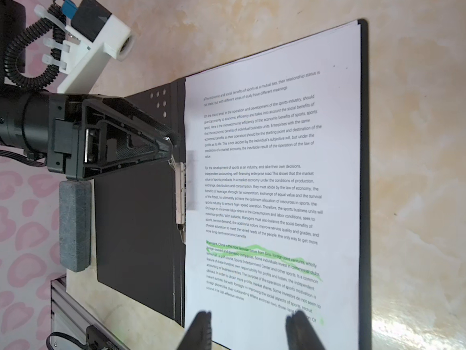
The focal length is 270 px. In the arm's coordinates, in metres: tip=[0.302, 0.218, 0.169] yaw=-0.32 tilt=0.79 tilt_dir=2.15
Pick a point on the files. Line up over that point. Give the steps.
Files: pixel (273, 181)
Where the gripper would land: (367, 236)
Offset right in the picture ~ -0.087 m
Offset up in the picture ~ 0.040 m
Picture right, in the arm's axes = (cos(yaw), sin(yaw)) = (cos(-0.32), sin(-0.32)) = (0.949, -0.315)
Picture up, in the arm's axes = (-sin(yaw), cos(yaw)) = (0.315, 0.949)
Move = offset right * picture right + offset up * picture up = -0.087 * (0.949, -0.315) + 0.040 * (0.315, 0.949) = (-0.070, 0.065) m
New position = tip + move = (0.302, 0.218) + (-0.070, 0.065) = (0.232, 0.283) m
Length of the move = sqrt((-0.070)**2 + 0.065**2) = 0.096 m
Lined up before moving (within 0.02 m)? 0.096 >= 0.02, so no
